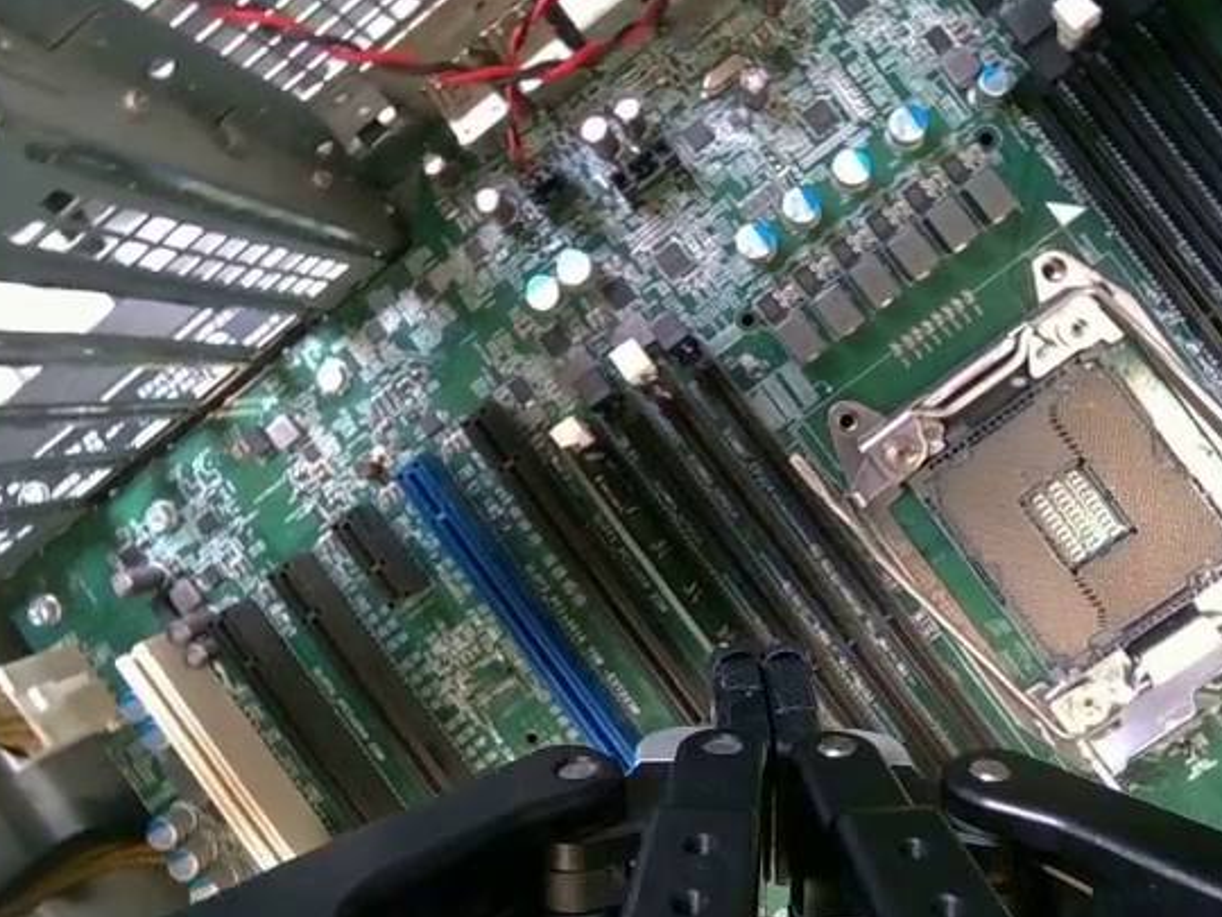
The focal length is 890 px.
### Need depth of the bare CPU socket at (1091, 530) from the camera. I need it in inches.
It's about 7.8 inches away.

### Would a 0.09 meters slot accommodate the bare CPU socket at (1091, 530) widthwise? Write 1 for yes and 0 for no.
1

